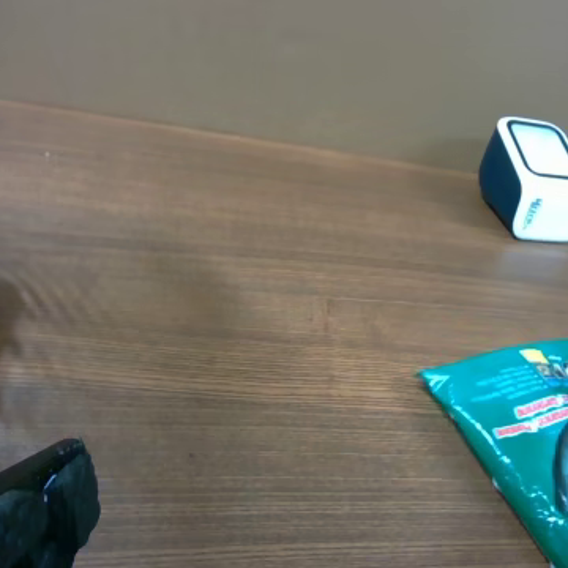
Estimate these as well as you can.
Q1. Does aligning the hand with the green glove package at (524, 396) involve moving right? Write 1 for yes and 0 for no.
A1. 1

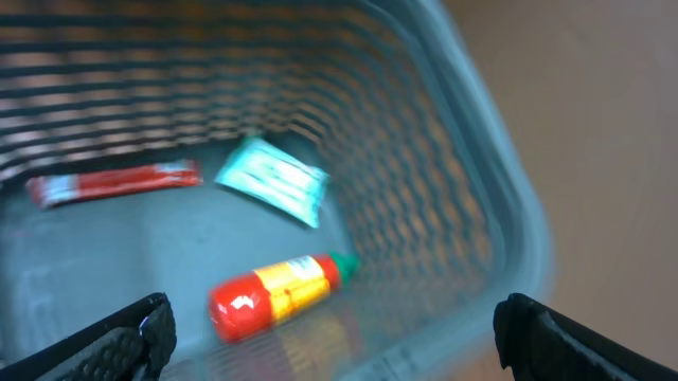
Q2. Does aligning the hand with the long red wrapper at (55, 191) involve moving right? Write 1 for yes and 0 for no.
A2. 0

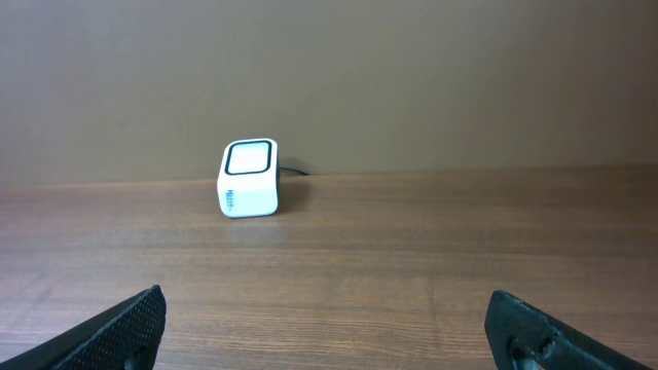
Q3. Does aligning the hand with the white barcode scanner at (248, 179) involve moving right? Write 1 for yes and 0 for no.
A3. 0

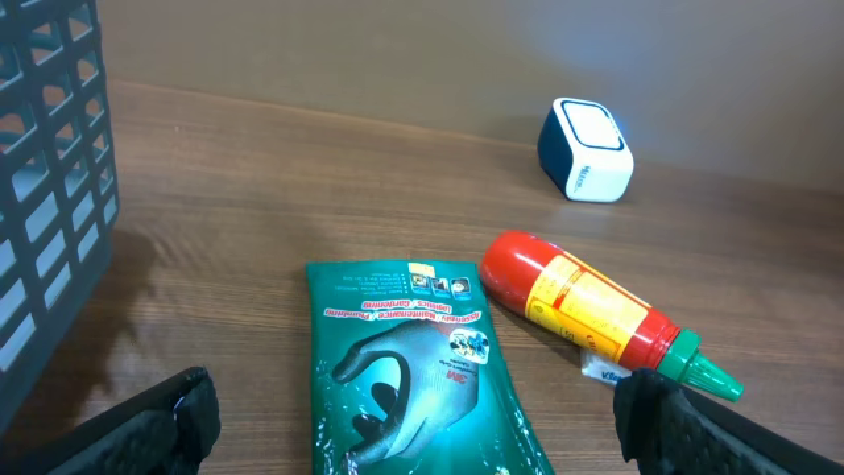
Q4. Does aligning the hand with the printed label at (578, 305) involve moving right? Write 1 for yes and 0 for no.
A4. 1

